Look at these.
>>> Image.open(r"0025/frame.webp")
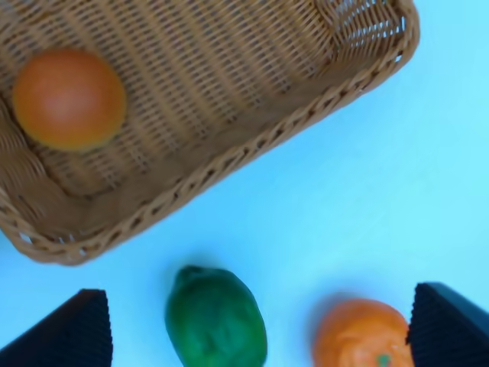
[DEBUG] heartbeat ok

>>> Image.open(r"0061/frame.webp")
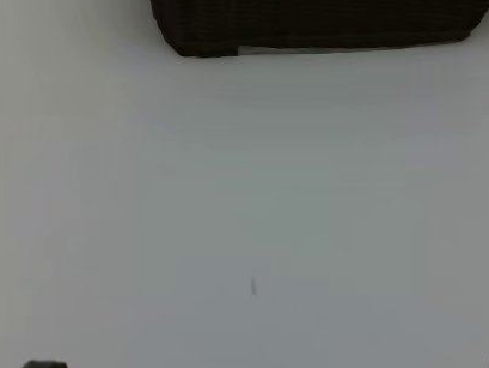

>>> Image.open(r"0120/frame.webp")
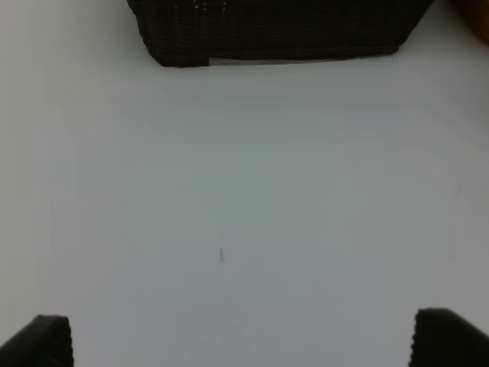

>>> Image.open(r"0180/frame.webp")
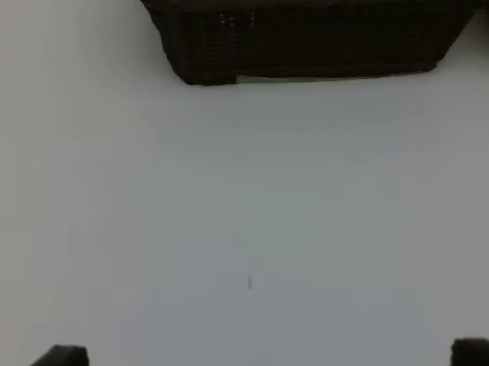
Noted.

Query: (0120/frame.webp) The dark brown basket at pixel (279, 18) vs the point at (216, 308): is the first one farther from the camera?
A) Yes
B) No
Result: A
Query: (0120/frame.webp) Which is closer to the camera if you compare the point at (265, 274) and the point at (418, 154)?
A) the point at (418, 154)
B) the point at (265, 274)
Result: B
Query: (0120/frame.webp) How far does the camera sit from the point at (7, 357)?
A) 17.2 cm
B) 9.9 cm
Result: B
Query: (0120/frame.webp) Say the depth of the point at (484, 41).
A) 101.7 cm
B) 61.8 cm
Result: B
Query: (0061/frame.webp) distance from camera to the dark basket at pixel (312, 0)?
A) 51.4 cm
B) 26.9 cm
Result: A
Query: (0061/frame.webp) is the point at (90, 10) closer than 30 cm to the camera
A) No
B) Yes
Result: A
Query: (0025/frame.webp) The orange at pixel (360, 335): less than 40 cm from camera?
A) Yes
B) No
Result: A
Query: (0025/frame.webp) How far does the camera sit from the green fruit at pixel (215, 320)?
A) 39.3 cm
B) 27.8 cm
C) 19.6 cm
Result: B
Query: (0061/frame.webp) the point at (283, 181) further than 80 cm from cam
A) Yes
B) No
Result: B
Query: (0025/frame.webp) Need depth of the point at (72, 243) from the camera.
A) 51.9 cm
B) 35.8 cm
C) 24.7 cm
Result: C
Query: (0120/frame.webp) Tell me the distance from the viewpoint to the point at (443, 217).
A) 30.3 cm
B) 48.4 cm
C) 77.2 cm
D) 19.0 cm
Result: B
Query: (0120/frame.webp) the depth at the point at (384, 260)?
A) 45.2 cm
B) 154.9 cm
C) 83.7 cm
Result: A
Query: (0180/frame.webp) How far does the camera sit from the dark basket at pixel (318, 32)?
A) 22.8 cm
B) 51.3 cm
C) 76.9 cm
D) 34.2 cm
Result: B
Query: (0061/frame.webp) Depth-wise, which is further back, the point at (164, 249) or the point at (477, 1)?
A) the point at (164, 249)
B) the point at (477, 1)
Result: B
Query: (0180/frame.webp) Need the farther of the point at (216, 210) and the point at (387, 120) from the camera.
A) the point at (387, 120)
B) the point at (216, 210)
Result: A
